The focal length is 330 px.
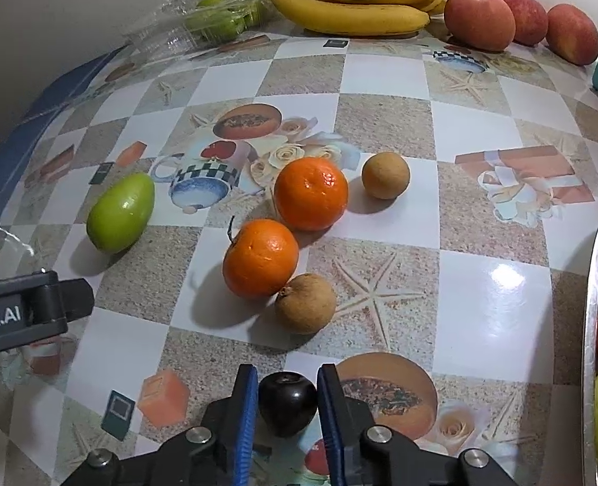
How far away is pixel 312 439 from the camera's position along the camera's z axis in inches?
4.68

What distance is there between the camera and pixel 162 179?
21.6 cm

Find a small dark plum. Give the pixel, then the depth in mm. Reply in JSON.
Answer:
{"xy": [288, 403], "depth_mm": 111}

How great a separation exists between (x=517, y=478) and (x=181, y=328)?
18.4cm

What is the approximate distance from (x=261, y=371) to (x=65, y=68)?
2.388 feet

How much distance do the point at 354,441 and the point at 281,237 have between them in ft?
0.29

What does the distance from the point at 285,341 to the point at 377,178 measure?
0.300 feet

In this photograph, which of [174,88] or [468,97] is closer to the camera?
[468,97]

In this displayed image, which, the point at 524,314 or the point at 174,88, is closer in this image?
the point at 524,314

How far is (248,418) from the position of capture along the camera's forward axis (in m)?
0.08

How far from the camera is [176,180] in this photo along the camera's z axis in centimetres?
21.1

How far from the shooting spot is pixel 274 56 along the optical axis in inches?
10.65

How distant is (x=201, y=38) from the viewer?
1.076 feet

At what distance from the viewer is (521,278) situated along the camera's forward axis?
13.7 cm

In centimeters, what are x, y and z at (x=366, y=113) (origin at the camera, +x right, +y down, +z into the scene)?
(4.7, -9.0, 20.9)

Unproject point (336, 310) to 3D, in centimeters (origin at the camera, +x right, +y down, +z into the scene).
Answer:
(1.8, 3.1, 14.8)

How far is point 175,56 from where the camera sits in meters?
0.33

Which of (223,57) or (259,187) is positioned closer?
(259,187)

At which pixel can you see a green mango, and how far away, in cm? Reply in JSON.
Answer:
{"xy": [121, 212], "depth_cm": 17.0}
